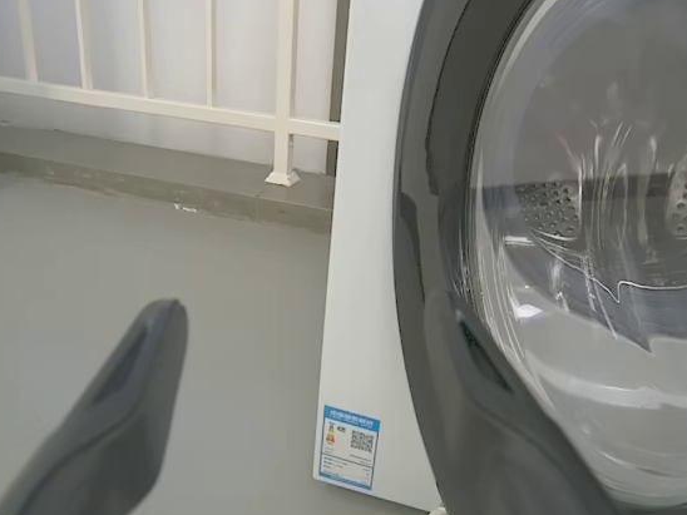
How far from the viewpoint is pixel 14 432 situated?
759 mm

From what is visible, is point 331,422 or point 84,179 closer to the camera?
point 331,422

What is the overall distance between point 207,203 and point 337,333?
83.9 centimetres

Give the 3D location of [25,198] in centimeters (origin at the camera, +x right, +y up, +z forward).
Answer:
(-71.3, 13.1, 137.4)

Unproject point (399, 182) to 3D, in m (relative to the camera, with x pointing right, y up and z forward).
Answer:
(0.046, 0.063, 0.527)

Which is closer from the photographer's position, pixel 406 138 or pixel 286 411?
pixel 406 138

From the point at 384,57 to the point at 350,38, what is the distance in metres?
0.032

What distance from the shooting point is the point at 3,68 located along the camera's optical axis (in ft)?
4.876

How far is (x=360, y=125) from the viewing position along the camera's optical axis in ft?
1.771

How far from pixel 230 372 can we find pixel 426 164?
0.519 meters

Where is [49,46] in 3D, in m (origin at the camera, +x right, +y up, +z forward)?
(-0.699, 0.498, 1.424)

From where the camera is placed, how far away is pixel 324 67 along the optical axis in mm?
1277

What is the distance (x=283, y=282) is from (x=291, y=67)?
45.0 cm

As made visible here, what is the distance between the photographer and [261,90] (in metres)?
1.351

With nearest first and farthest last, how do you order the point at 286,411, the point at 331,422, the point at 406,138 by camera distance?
the point at 406,138
the point at 331,422
the point at 286,411

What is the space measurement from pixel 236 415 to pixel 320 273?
0.409 m

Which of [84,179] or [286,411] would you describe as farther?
[84,179]

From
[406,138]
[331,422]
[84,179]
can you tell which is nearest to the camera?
[406,138]

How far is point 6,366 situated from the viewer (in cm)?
86.4

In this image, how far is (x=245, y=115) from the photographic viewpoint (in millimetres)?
1350

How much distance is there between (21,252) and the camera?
1150 mm

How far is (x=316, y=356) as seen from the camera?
0.950 metres

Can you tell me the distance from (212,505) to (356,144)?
42.5 cm
